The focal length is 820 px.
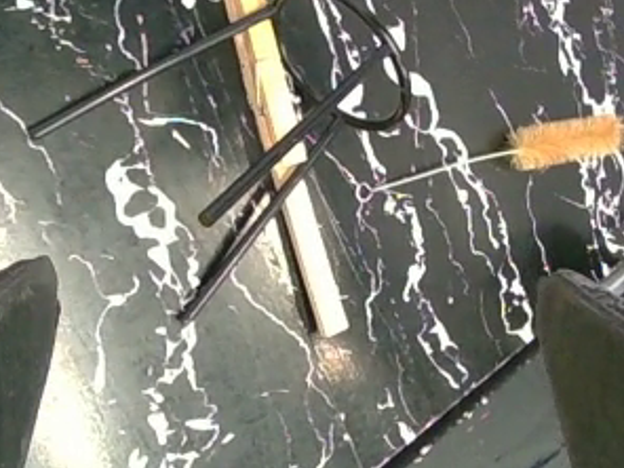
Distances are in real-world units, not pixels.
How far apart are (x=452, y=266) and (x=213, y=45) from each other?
0.18 meters

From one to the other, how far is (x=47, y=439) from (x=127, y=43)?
17.3 cm

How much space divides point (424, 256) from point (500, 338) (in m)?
0.08

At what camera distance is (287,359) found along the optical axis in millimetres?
409

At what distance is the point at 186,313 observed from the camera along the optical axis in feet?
1.23

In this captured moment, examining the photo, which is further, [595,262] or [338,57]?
[595,262]

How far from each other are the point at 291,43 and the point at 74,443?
0.21m

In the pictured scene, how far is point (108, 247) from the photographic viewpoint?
35.8 centimetres

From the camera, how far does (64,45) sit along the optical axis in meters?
0.35

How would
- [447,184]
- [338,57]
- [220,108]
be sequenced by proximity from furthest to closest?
[447,184]
[338,57]
[220,108]

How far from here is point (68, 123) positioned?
34.7 cm

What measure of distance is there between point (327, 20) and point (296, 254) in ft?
0.40

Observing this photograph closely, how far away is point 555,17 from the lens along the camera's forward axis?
0.52 metres

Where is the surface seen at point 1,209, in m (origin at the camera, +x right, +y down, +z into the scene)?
(-0.126, -0.010, 0.333)

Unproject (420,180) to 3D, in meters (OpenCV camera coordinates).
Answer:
(0.060, -0.030, 0.455)

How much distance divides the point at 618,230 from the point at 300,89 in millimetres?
264

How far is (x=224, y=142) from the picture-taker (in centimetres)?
38.8

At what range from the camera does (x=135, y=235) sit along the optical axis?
1.196 ft

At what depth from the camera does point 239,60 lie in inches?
15.42

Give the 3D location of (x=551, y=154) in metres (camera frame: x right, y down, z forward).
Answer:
(0.142, -0.047, 0.486)

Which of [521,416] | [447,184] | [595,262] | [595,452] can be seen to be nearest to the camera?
[595,452]

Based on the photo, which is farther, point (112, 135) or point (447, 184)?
point (447, 184)

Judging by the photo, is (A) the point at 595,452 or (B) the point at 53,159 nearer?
(A) the point at 595,452
